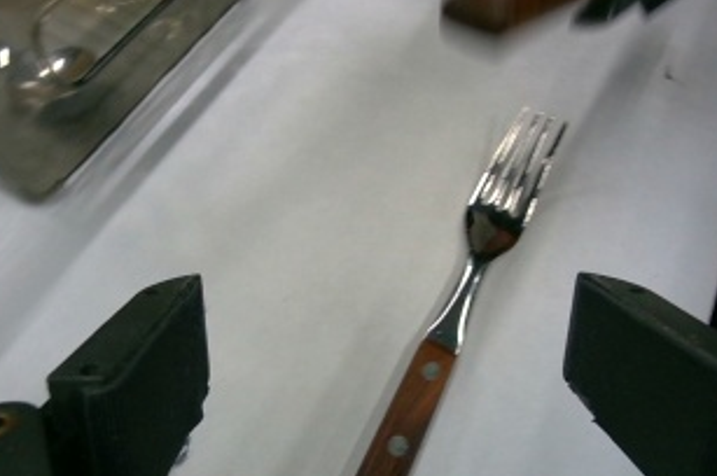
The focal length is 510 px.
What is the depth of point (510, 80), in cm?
23.7
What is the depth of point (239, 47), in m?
0.23
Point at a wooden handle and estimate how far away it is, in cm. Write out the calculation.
Location: (405, 430)
Opposite edges: (371, 441), (411, 461)
Apparent size = √((411 - 371)² + (461 - 441)²) = 45 px
Real size ≈ 1.4 cm
Distance from the camera = focal length × real size / apparent size = 510 × 1.4 / 45 = 15.9 cm
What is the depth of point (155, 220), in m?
0.20
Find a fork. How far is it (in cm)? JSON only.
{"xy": [507, 190], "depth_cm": 21.2}
